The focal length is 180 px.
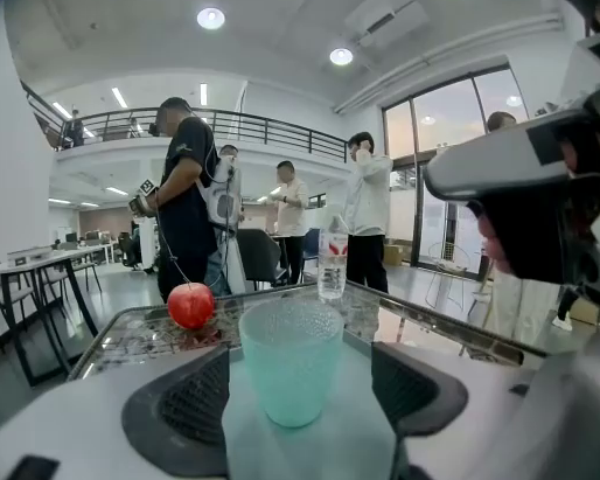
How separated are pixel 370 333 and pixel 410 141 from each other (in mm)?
5286

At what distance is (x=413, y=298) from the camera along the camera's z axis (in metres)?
2.024

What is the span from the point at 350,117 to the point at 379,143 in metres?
1.563

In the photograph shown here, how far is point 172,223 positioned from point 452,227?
177.39 inches

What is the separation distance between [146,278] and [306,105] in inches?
234.75

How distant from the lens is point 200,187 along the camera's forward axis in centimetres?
75.7

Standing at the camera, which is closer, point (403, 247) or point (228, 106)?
point (403, 247)

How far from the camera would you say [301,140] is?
14.842ft

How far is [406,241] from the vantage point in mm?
4161

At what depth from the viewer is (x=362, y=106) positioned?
467.3 centimetres

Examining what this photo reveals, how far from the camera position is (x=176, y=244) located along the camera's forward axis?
2.356 ft

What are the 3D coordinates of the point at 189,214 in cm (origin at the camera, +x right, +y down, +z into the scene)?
(-49.8, -12.6, 72.5)

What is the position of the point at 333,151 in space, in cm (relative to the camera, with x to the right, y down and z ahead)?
(99.2, -269.6, 507.4)

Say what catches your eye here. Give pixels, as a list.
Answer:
- cup (291, 360)
- table (138, 335)

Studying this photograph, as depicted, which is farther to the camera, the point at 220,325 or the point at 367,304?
the point at 367,304

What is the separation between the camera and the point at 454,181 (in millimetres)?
71

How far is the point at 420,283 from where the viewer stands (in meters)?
2.650
